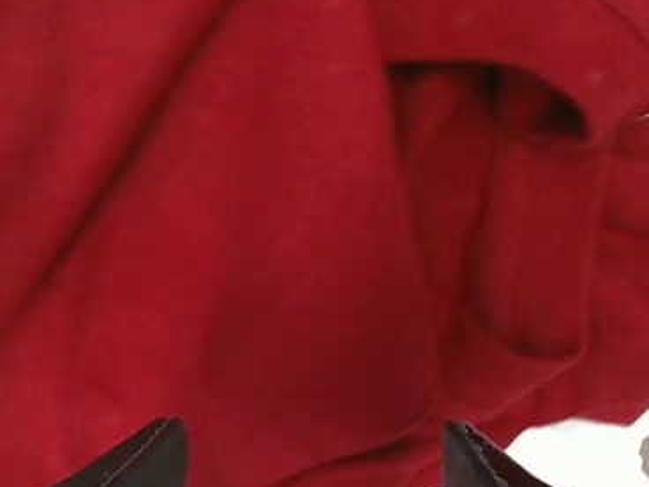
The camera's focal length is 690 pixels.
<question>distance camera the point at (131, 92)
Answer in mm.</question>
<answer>150 mm</answer>
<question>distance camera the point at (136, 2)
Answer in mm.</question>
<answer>146 mm</answer>
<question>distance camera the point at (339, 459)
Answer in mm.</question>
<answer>175 mm</answer>
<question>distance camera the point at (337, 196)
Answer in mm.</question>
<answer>148 mm</answer>
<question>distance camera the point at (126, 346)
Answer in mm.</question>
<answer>166 mm</answer>
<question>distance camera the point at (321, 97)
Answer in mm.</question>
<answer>147 mm</answer>
